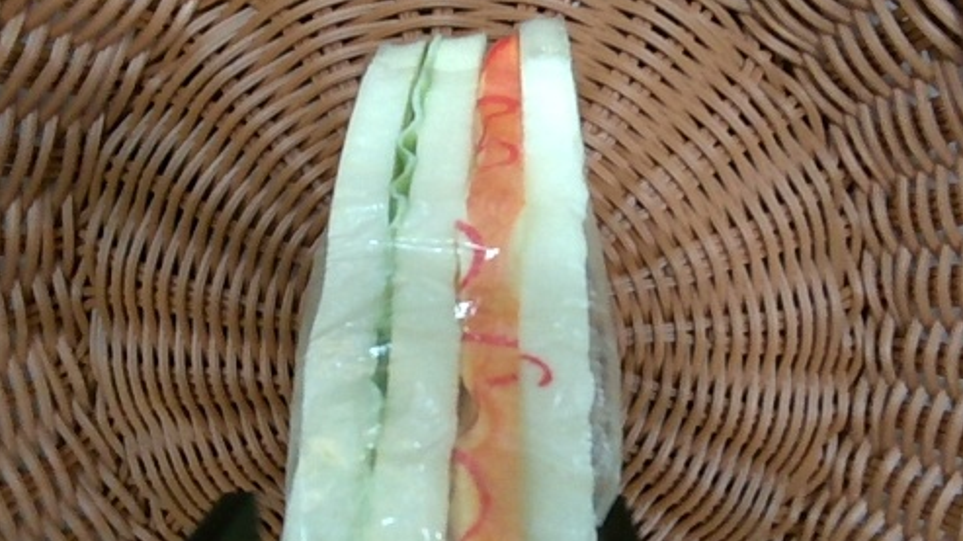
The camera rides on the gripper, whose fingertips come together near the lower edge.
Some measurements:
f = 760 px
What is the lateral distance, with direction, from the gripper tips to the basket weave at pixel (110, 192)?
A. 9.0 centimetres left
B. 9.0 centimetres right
A
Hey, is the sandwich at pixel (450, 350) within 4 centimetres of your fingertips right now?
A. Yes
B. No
B
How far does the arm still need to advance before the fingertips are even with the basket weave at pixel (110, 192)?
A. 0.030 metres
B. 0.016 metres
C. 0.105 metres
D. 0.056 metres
D
